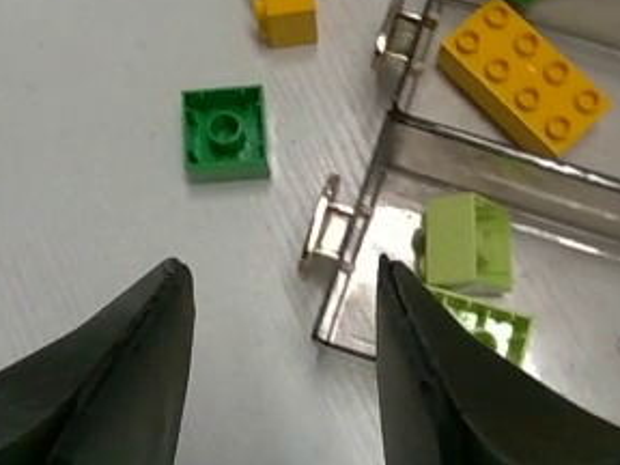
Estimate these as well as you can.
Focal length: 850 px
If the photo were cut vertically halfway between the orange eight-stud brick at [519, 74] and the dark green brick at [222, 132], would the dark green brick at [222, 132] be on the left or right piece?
left
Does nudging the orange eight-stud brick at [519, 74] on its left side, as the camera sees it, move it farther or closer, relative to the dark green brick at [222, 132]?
farther
